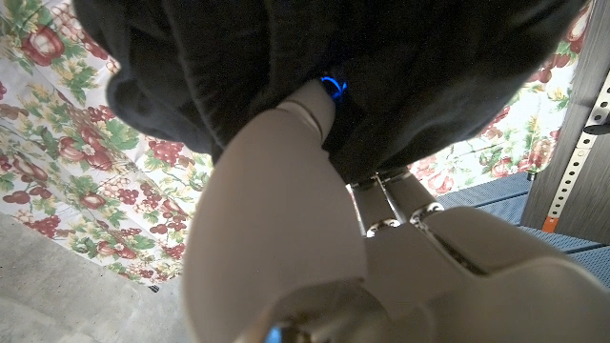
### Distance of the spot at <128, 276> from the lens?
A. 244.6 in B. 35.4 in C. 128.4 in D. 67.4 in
B. 35.4 in

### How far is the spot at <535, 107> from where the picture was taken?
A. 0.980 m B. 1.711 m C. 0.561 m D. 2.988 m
C. 0.561 m

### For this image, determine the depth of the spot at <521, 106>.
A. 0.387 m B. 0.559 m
B. 0.559 m

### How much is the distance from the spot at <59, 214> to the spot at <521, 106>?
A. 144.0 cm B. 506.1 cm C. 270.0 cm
A. 144.0 cm

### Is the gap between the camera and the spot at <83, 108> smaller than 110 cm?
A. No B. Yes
B. Yes

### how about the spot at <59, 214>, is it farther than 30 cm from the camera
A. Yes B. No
A. Yes

